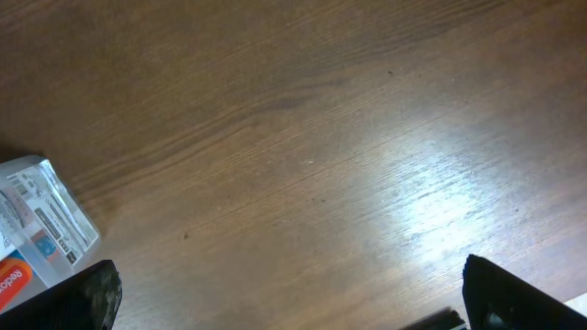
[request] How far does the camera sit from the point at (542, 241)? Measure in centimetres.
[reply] 40.6 centimetres or so.
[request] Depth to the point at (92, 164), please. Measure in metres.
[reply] It's roughly 0.319 metres from the lens.
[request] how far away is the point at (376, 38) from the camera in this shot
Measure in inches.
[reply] Its depth is about 12.5 inches.
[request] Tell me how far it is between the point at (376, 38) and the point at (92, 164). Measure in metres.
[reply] Around 0.306 metres, point to point.
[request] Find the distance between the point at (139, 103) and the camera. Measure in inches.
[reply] I'd estimate 12.1 inches.
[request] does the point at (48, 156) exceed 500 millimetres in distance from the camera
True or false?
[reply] False
